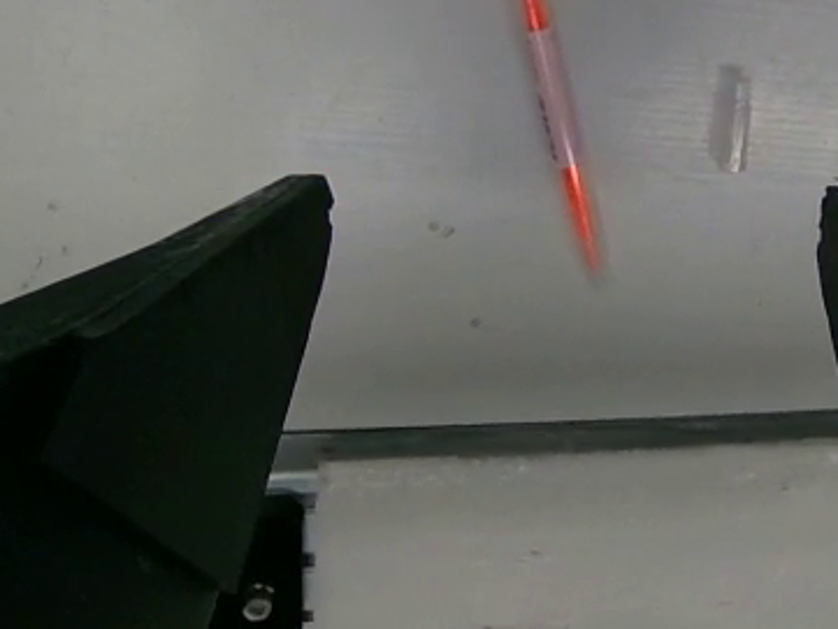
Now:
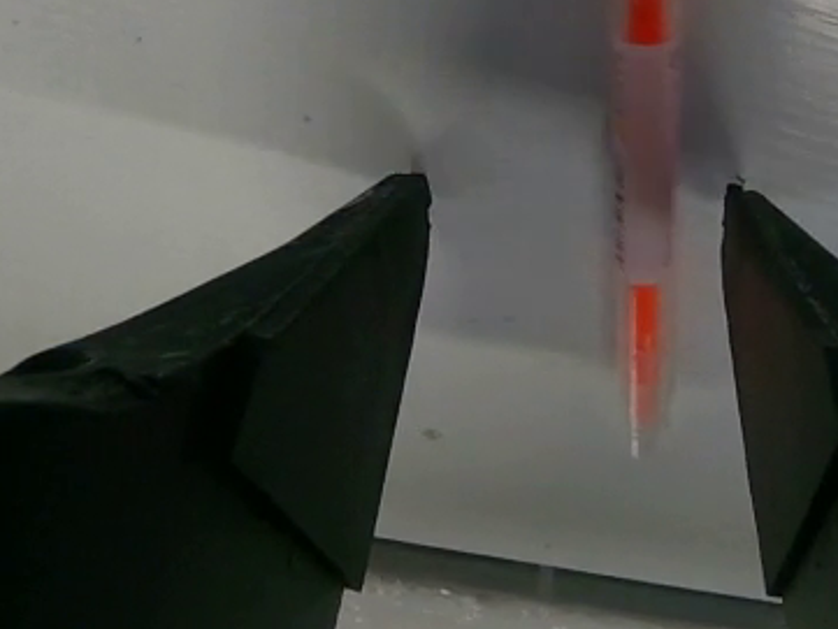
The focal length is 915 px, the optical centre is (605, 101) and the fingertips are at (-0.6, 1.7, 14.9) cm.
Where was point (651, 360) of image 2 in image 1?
[586, 222]
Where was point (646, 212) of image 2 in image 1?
[562, 123]
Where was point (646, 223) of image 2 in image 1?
[563, 130]
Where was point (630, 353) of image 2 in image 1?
[573, 222]
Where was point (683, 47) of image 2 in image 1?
[557, 27]
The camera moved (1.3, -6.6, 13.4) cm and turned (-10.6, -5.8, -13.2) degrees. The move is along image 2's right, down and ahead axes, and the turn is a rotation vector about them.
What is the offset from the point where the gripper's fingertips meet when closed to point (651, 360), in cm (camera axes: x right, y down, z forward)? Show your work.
Same point in image 1: (586, 222)
Lens distortion: small
Without the rotation = (586, 222) rotated by (10.6, 5.8, 13.2) degrees = (670, 57)
Shift in y = 57 - 360 = -303 px
Pixels from centre = 57 - 101 = -44 px
Depth = (focal length * move down - pixels from centre * move ahead) / shift = (915 * (-6.6) - (-44) * 13.4) / (-303) = (-6039 - (-589.6)) / (-303) = -5449.4 / (-303) = 18.0 cm
Right of the camera = (x - centre x) * depth / focal length = (651 - 605) * 18.0 / 915 = 0.9 cm
Down from the camera = (y - centre y) * depth / focal length = (360 - 101) * 18.0 / 915 = 5.1 cm
From the fingertips = (right, down, depth) - fingertips = (0.9, 5.1, 18.0) - (-0.6, 1.7, 14.9) = (1.5, 3.4, 3.1) cm
Would closing now pinch that exact spot? no
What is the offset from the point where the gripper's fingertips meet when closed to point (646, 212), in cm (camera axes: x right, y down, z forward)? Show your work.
Same point in image 1: (562, 123)
Lens distortion: small
Without the rotation = (562, 123) rotated by (10.6, 5.8, 13.2) degrees = (670, -46)
Shift in y = -46 - 212 = -258 px
Pixels from centre = -46 - 101 = -147 px
Depth = (focal length * move down - pixels from centre * move ahead) / shift = (915 * (-6.6) - (-147) * 13.4) / (-258) = (-6039 - (-1969.8)) / (-258) = -4069.2 / (-258) = 15.8 cm
Right of the camera = (x - centre x) * depth / focal length = (646 - 605) * 15.8 / 915 = 0.7 cm
Down from the camera = (y - centre y) * depth / focal length = (212 - 101) * 15.8 / 915 = 1.9 cm
From the fingertips = (right, down, depth) - fingertips = (0.7, 1.9, 15.8) - (-0.6, 1.7, 14.9) = (1.3, 0.2, 0.9) cm
Would closing now pinch that exact spot? yes
